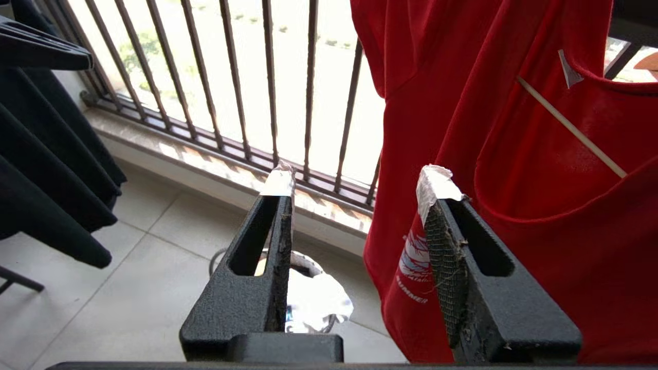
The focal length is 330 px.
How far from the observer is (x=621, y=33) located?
1.904 feet

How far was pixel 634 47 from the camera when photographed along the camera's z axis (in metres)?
0.601

